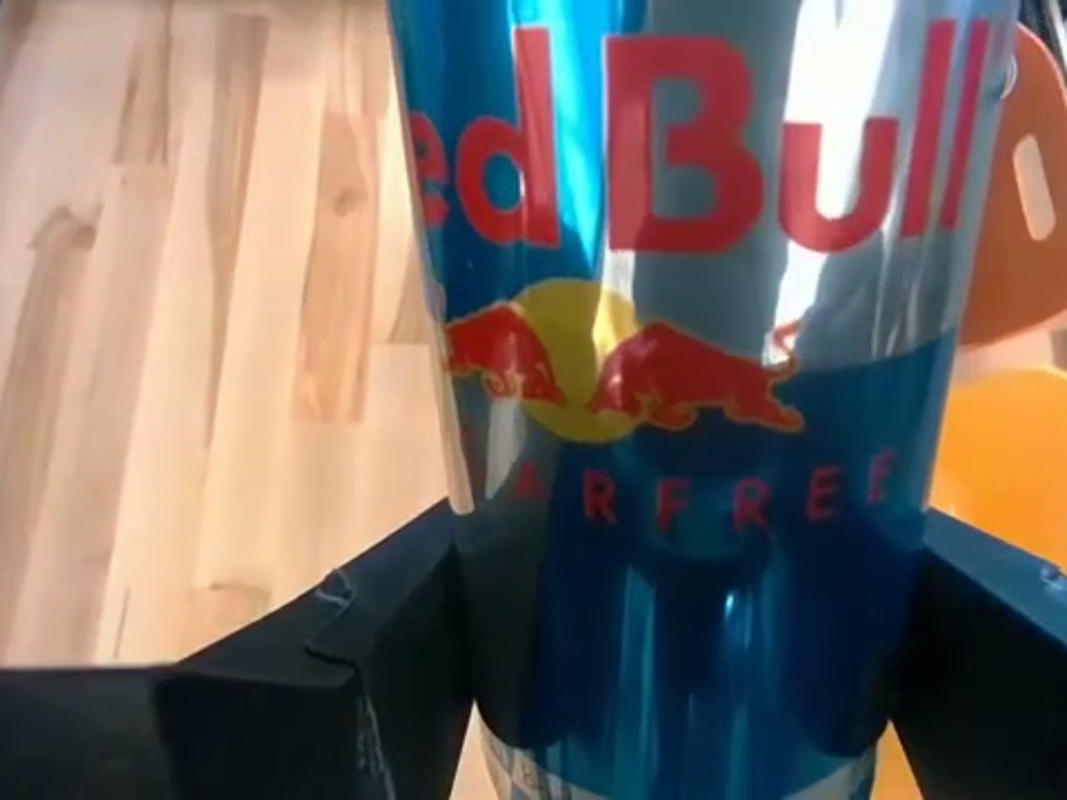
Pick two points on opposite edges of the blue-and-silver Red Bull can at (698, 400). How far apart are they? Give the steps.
Actual size ~ 4.9 cm
Edges: (445, 400), (943, 400)
Size in the image = 943 - 445 = 498 px
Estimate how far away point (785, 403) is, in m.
0.063
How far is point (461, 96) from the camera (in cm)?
6.0
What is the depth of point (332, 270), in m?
0.449
